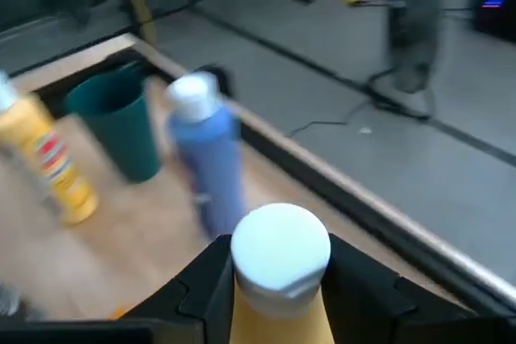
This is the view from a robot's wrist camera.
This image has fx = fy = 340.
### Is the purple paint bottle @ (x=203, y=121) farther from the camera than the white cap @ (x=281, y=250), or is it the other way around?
The purple paint bottle is further away.

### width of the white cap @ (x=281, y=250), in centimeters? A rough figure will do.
About 3 centimeters across.

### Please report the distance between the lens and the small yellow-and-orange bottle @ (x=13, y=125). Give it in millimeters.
274 millimeters from the camera.

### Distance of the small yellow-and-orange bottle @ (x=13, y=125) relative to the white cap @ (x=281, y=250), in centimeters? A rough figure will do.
28 centimeters or so.

